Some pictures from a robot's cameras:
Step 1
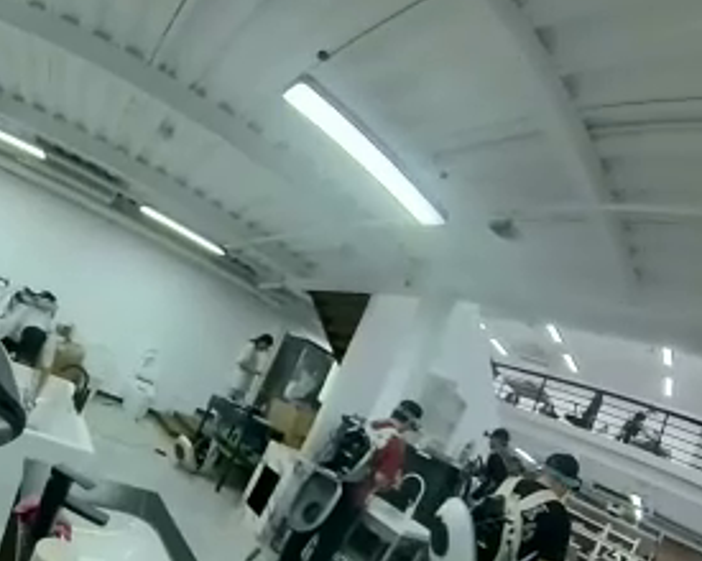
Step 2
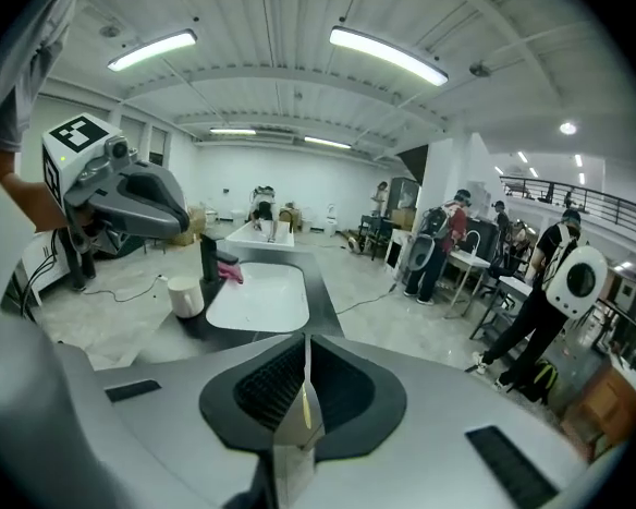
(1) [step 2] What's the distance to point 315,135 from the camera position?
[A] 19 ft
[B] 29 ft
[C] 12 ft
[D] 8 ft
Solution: [C] 12 ft
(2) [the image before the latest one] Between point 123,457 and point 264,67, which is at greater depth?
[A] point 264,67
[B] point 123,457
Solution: [B] point 123,457
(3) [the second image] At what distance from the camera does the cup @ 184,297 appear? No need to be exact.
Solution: 1 ft
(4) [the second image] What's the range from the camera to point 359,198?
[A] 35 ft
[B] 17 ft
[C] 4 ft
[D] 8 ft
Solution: [B] 17 ft
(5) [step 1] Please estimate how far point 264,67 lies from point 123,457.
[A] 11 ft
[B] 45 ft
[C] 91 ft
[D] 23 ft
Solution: [A] 11 ft
